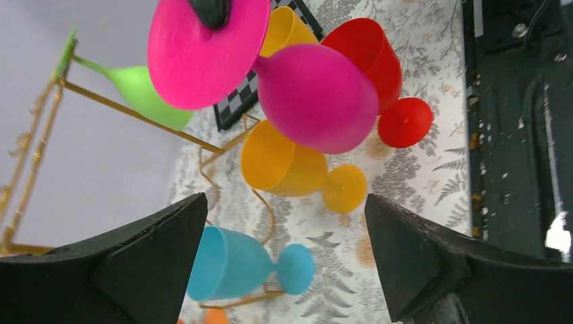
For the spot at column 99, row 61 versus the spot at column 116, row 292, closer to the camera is the spot at column 116, row 292.
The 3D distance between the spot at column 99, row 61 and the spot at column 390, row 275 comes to 81.8 cm.
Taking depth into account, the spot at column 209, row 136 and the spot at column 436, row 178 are 54.9 cm apart.
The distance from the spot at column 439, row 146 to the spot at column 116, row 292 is 37.3 cm.
